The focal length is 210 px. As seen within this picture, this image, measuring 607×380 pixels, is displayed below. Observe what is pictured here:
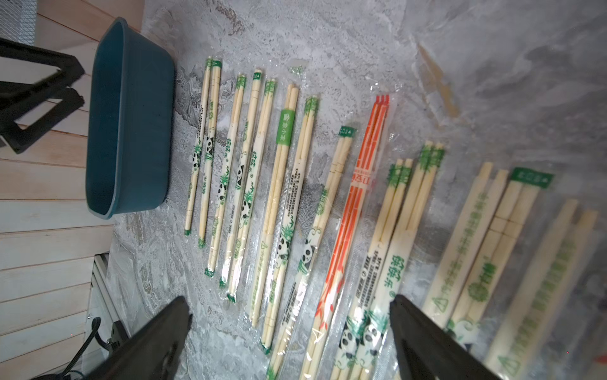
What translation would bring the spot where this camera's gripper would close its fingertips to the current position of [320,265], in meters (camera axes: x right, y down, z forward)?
(0.020, 0.004, 0.066)

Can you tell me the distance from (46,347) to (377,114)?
0.85 m

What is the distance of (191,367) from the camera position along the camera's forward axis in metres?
0.26

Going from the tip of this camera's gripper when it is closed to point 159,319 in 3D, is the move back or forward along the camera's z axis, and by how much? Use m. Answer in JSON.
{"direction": "back", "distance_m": 0.022}

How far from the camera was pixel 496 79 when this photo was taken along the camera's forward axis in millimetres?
106

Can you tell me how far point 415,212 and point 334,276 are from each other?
0.218 feet

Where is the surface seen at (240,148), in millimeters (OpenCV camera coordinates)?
(-55, -38, 221)

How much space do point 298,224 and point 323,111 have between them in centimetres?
8.6

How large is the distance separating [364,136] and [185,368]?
32.9 cm

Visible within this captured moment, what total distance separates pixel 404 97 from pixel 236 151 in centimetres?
15.9

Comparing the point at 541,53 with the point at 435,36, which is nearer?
the point at 541,53

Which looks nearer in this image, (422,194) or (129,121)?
(422,194)

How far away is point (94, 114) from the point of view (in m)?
0.33

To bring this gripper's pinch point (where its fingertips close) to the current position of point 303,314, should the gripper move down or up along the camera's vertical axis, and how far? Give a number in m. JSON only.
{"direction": "down", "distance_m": 0.039}

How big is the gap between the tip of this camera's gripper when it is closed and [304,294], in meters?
0.07

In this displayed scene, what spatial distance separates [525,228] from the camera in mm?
98

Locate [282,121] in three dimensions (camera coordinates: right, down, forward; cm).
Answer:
(-0.9, -5.2, 17.8)

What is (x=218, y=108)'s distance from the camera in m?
0.24

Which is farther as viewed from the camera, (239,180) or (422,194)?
(239,180)

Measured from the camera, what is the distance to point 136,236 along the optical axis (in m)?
0.38

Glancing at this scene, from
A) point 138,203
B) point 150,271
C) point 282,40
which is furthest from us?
point 150,271

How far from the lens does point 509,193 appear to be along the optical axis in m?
0.10

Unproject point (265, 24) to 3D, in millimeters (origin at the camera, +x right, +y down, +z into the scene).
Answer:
(-26, -147, 205)

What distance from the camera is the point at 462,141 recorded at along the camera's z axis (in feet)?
0.37

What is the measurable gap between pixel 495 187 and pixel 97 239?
0.73m

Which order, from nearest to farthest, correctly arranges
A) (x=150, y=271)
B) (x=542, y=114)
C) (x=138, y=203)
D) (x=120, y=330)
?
(x=542, y=114), (x=138, y=203), (x=150, y=271), (x=120, y=330)

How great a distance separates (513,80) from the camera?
103 mm
